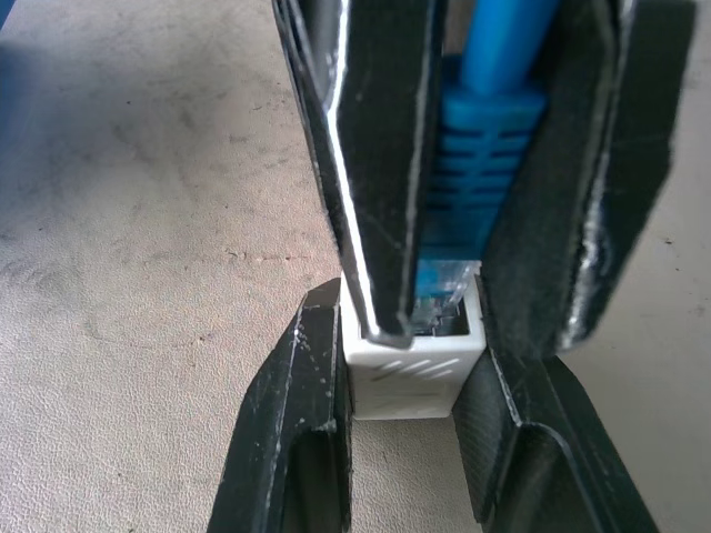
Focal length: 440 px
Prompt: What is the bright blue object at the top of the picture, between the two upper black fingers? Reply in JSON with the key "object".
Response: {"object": "blue cable with a ribbed boot"}

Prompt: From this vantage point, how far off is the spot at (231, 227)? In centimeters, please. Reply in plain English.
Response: About 11.4 centimeters from the camera.

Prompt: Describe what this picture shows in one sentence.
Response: Two pairs of black gripper fingers hold a blue cable with a clear plug and a small white plastic socket piece together above a pale, textured surface.

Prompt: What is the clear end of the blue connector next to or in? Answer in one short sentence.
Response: It is at the opening of a small white plastic piece, at least partly in it.

